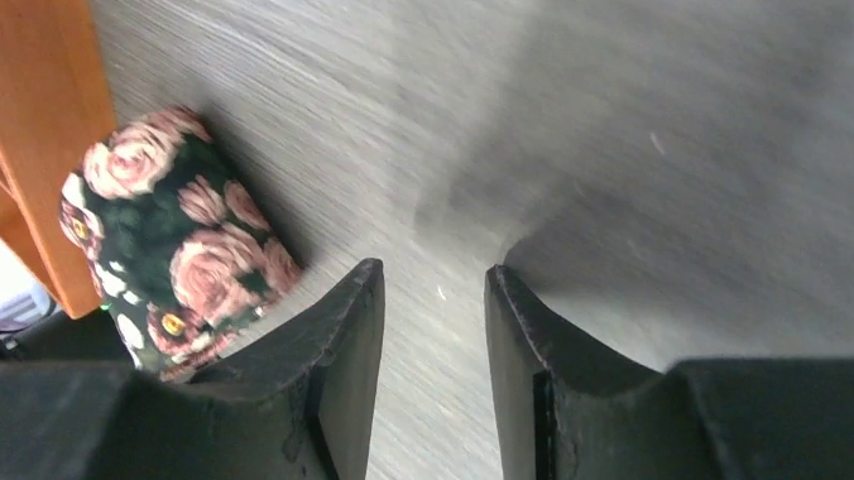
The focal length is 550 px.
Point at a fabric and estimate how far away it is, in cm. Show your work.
Pixel: (162, 219)
Edge pixels: (103, 142), (232, 339)
Size in the image = √((232 − 103)² + (339 − 142)²) = 235 px
True size ≈ 8.1 cm
Depth = focal length × true size / size in the image = 550 × 8.1 / 235 = 19.0 cm
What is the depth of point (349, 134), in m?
0.161
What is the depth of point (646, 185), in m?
0.111
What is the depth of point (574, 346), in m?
0.087
